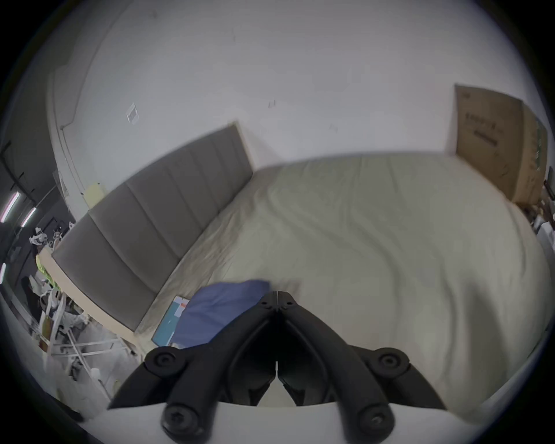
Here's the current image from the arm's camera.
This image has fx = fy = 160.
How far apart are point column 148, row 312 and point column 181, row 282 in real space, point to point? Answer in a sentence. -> A string stretched from point column 148, row 312 to point column 181, row 282 would measure 16.6 cm.
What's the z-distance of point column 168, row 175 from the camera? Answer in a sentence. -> The distance from the camera to point column 168, row 175 is 50.3 cm.
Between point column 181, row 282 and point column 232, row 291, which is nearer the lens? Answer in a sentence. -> Checking point column 232, row 291 against point column 181, row 282, the one with less depth is point column 232, row 291.
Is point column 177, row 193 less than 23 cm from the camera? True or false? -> False
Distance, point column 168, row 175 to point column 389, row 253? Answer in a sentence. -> Point column 389, row 253 lies at a distance from point column 168, row 175 of about 73.0 cm.
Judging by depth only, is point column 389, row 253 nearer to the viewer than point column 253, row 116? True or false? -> True
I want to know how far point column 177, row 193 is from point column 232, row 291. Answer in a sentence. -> The actual distance between point column 177, row 193 and point column 232, row 291 is close to 42.6 cm.
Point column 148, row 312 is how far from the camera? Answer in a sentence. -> The range from the camera to point column 148, row 312 is 37.2 cm.
